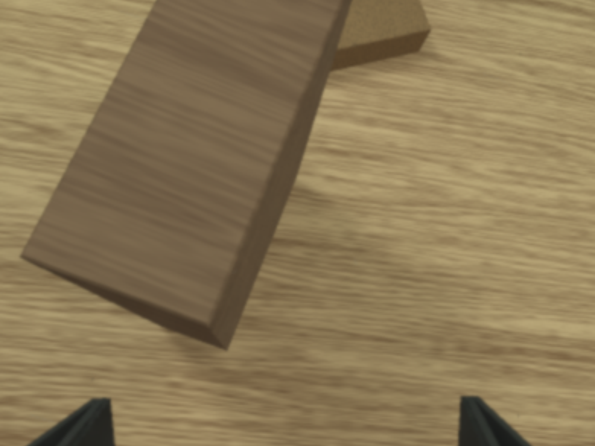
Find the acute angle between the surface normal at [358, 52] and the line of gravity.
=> ~89°
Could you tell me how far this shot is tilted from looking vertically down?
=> ~15°
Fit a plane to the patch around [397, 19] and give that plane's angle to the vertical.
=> ~90°
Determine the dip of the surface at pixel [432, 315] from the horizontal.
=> ~0°
